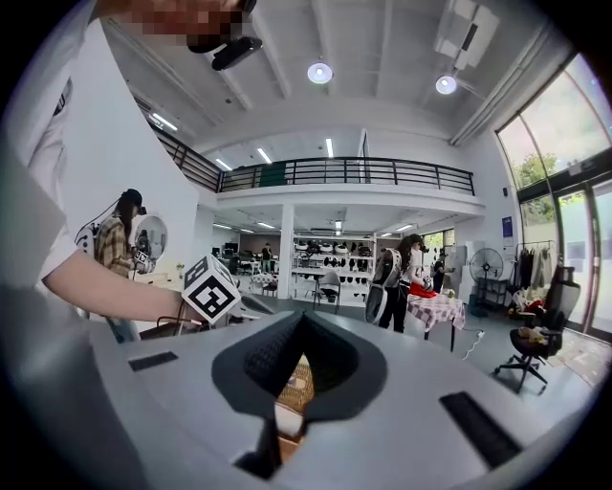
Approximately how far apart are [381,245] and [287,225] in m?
5.397

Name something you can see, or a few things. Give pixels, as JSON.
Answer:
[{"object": "box", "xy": [292, 380]}]

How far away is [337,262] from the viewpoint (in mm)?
3801

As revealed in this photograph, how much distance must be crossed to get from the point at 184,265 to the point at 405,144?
564.3cm

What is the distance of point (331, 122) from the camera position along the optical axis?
3.535 m

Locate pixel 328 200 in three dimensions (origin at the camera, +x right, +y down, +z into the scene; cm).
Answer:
(49.7, -97.5, 324.5)

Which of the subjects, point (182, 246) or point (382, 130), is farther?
point (382, 130)

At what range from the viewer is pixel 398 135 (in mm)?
3182

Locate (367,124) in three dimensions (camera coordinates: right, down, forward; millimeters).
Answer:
(1765, -3426, 3319)

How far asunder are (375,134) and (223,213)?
6.021m

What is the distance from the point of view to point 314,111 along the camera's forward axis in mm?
3571

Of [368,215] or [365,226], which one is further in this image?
[365,226]

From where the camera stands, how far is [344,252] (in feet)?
10.629

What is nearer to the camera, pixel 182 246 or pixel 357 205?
pixel 182 246

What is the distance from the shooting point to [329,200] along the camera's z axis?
3242 millimetres

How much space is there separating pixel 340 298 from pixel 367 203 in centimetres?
244.1

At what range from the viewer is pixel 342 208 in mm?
3979

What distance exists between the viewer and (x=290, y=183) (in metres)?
3.763
